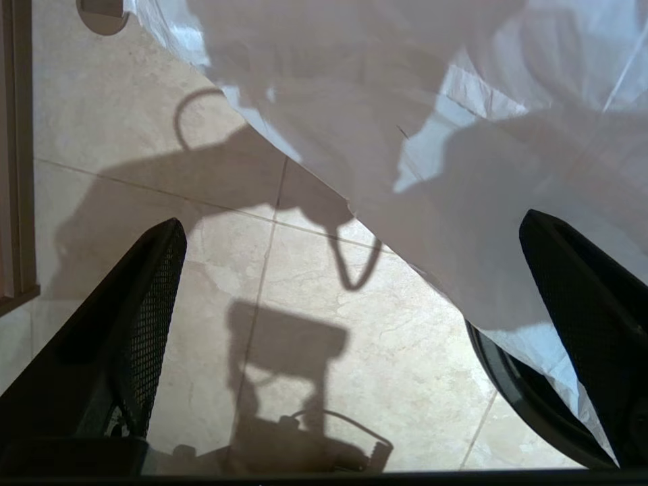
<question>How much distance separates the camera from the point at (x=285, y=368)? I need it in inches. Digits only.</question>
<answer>22.2</answer>
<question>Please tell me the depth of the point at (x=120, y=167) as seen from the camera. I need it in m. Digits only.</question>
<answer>0.509</answer>
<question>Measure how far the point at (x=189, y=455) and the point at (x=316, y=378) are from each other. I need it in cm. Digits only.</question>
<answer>24.1</answer>
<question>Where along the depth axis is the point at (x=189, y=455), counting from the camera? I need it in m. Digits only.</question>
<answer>0.630</answer>
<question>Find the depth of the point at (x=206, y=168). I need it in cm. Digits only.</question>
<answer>49.5</answer>
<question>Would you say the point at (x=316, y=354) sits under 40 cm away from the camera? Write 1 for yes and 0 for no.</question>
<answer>0</answer>
